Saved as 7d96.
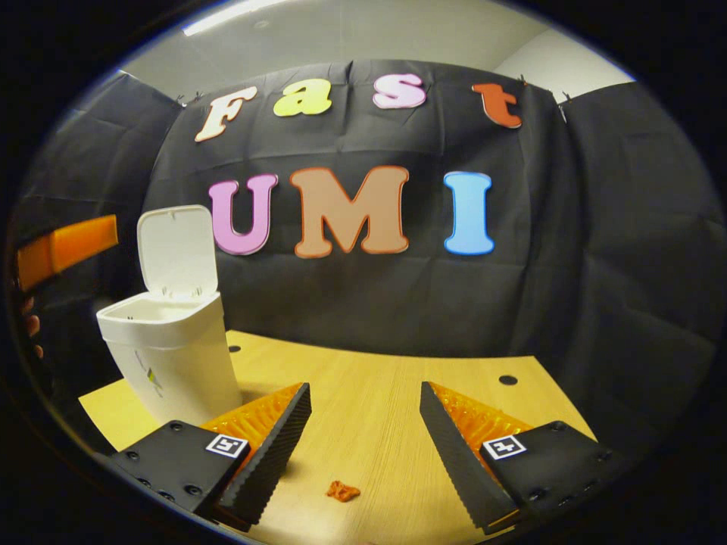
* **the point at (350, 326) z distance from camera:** 72.1cm.
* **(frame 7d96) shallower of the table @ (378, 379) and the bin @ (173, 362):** The bin.
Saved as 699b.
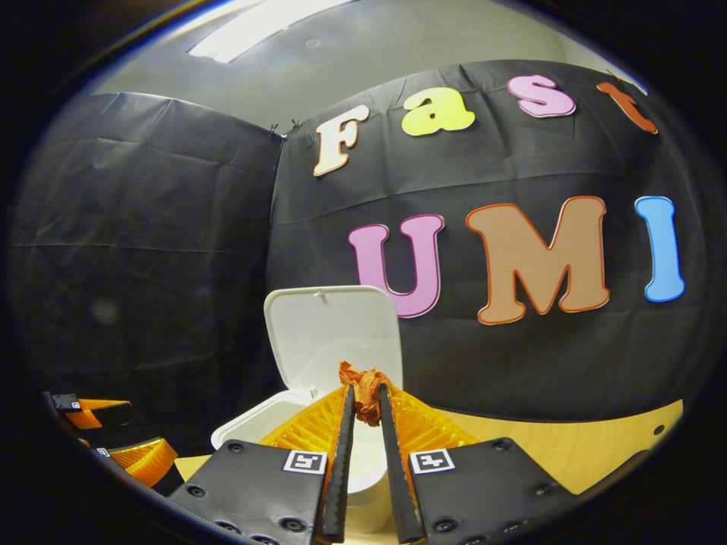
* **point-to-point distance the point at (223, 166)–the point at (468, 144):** 97.0cm.
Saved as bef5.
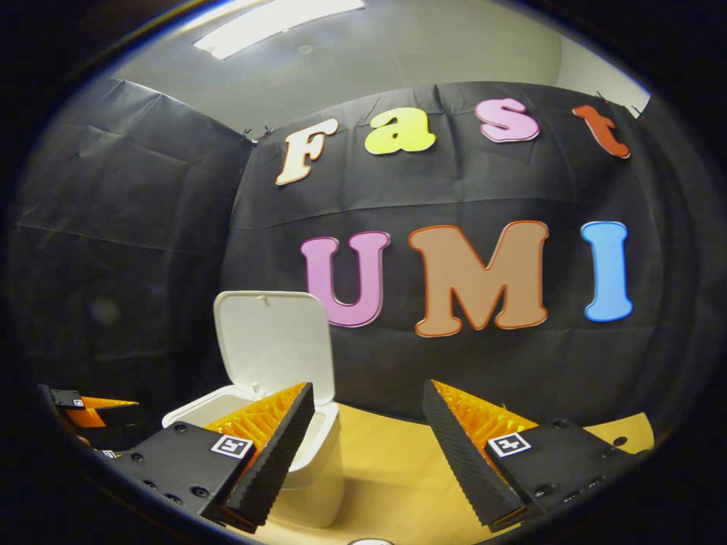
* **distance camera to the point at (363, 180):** 72.9cm.
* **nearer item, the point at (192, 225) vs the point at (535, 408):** The point at (535, 408).
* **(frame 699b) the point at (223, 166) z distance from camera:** 89.7cm.
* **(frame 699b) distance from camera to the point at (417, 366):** 61.7cm.
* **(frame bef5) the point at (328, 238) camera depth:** 74.2cm.
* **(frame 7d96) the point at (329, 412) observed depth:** 39.6cm.
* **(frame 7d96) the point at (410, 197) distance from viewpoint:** 66.7cm.
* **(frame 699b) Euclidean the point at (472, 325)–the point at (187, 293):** 112.6cm.
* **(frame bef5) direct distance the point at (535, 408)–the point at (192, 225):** 130.9cm.
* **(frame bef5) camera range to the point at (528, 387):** 42.2cm.
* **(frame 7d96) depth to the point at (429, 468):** 24.0cm.
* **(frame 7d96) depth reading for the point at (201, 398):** 26.1cm.
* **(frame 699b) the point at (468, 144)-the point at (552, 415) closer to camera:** The point at (552, 415).
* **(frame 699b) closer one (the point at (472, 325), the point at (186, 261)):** The point at (472, 325).
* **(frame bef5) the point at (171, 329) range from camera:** 78.3cm.
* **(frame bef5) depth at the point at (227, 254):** 92.0cm.
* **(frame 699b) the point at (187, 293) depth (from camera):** 92.6cm.
